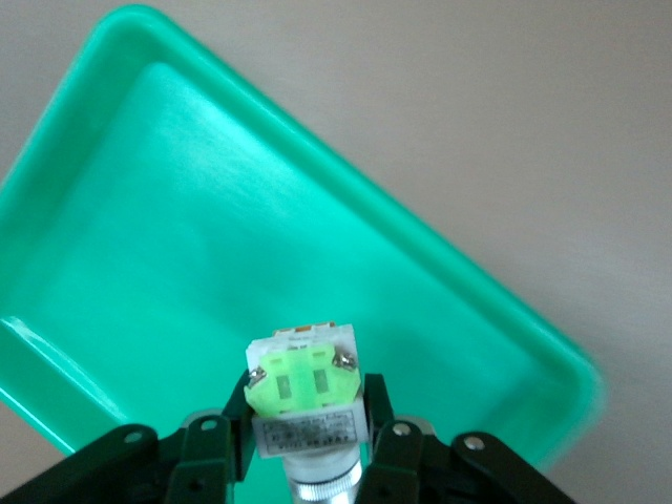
[request] Find the depth of the tray floor at pixel (189,211). Tell me briefly.
[reply] 25.0cm from the camera.
[request] Find the depth of the surface at (245,257). Tell me briefly.
[reply] 24.9cm from the camera.
[request] Find the depth of the surface at (518,387). Tell me briefly.
[reply] 23.5cm from the camera.
[request] Find the depth of the surface at (653,96). Tell me briefly.
[reply] 21.1cm from the camera.
[request] Find the depth of the surface at (533,420). Tell me briefly.
[reply] 22.2cm from the camera.
[request] Find the depth of the surface at (269,254). Tell me briefly.
[reply] 24.6cm from the camera.
